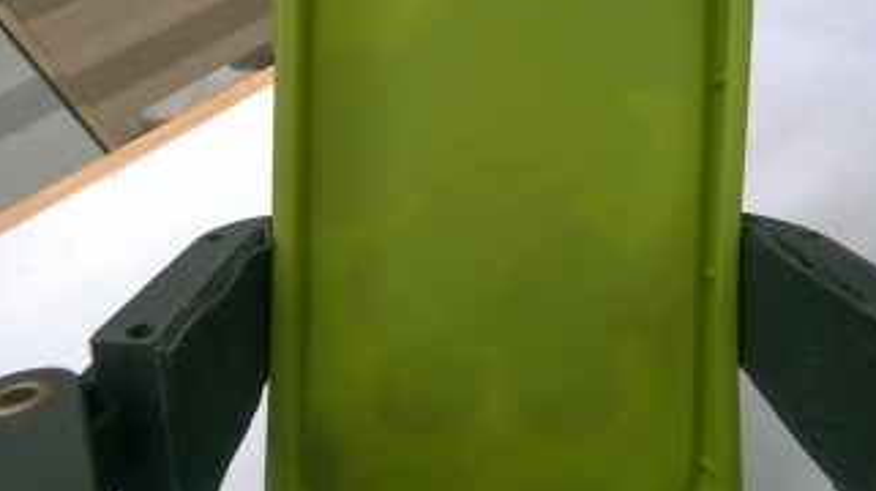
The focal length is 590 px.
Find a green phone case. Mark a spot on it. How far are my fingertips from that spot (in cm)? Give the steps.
Where the fingertips would meet: at (493, 254), depth ≈ 11.4 cm
Green phone case: at (517, 20), depth ≈ 9.5 cm
Forward = object depth − fingertip depth = 9.5 − 11.4 = -1.9 cm
Right of the fingertips ≈ 0.2 cm
Down from the fingertips ≈ -3.9 cm
Total distance = √(forward² + right² + down²) = √((-1.9)² + 0.2² + (-3.9)²) = 4.3 cm
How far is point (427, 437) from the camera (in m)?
0.09
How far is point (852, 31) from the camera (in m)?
0.26
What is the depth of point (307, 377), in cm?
9.2
